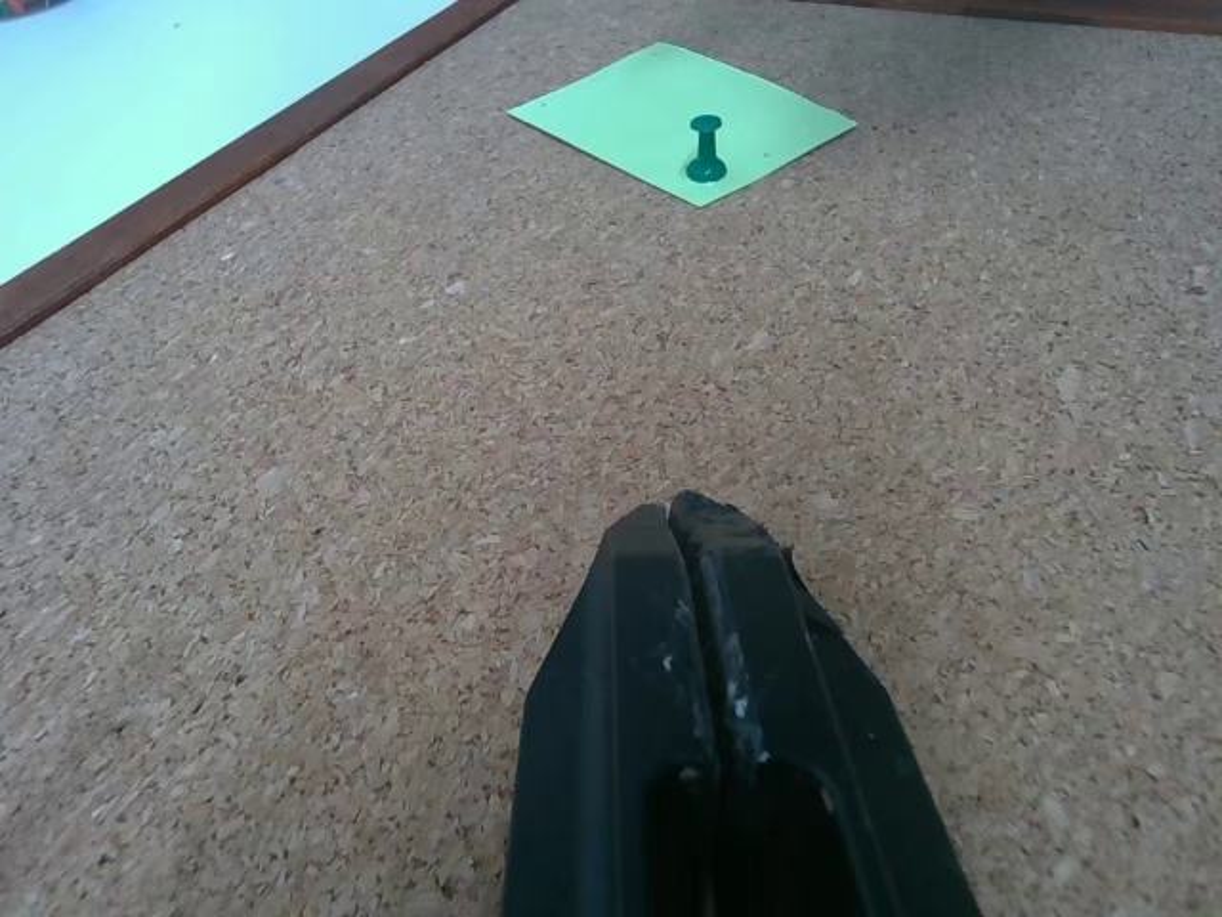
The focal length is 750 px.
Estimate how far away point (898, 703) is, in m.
0.09
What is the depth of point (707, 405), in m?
0.12
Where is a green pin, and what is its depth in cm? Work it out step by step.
Location: (707, 170)
Edge pixels: (706, 115), (706, 182)
Apparent span = 182 - 115 = 67 px
True span ≈ 1.5 cm
Depth = focal length · true span / apparent span = 750 · 1.5 / 67 = 16.8 cm
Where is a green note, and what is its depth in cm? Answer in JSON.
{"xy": [631, 113], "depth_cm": 18.9}
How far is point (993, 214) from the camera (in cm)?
14.8
